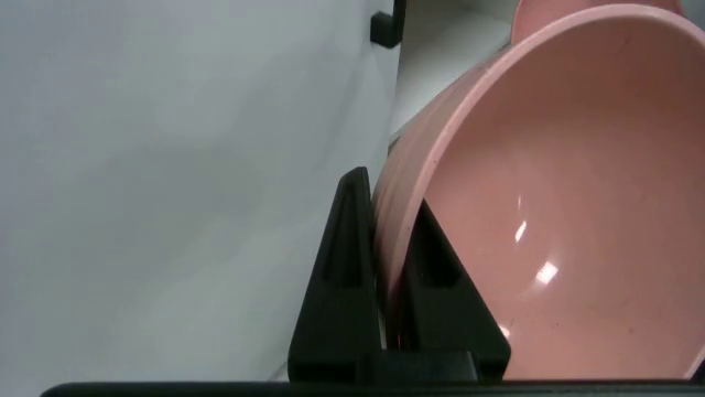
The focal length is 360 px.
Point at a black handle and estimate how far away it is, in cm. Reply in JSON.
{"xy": [388, 23], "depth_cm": 25.7}
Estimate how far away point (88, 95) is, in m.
0.150
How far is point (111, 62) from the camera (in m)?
0.150
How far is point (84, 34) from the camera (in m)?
0.137
